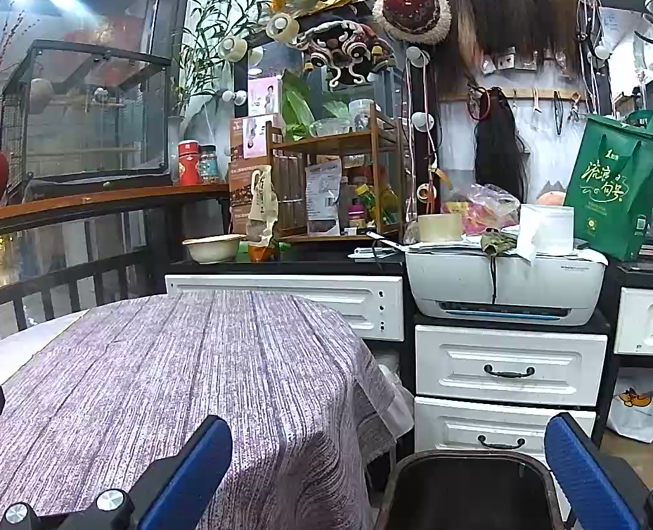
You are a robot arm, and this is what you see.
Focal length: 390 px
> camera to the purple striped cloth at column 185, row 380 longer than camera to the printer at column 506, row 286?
No.
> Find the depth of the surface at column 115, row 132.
1.457 meters.
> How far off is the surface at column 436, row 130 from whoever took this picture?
1.104 meters.
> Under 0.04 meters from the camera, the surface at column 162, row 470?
No.
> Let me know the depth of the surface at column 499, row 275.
0.696 meters.
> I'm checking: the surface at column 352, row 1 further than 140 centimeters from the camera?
No.
